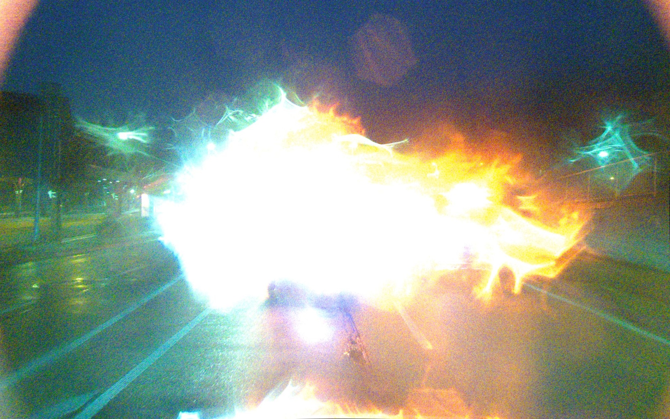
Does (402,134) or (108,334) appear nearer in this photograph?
(108,334)

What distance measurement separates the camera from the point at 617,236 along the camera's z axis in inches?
594

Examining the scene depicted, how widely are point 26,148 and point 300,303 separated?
12.4m

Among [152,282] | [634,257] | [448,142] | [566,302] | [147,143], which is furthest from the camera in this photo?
[448,142]

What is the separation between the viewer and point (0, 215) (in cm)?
4976

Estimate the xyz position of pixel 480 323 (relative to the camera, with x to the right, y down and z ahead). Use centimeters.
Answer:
(186, 149, 747)

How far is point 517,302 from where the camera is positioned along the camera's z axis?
8.87 m

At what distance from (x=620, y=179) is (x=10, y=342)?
14746 millimetres

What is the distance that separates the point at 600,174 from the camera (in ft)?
56.0

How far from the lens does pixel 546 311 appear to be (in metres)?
8.27

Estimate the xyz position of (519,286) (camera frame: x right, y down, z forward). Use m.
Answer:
(3.44, 1.48, 10.82)

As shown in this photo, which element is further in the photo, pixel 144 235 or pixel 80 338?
pixel 144 235

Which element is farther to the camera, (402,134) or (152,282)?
(402,134)

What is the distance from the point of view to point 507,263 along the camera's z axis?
1074 cm

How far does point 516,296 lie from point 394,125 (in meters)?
46.7

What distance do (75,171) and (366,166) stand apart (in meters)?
36.3

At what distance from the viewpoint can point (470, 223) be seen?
35.3 feet

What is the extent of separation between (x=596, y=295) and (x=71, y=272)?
10.8 metres

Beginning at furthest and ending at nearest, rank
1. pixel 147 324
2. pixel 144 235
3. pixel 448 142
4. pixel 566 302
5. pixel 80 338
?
pixel 448 142, pixel 144 235, pixel 566 302, pixel 147 324, pixel 80 338

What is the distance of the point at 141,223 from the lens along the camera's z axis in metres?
29.7

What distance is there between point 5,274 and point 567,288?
1164 centimetres

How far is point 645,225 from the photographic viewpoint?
44.1ft

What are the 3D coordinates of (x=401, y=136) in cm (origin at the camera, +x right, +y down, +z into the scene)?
(597, -654, 5525)
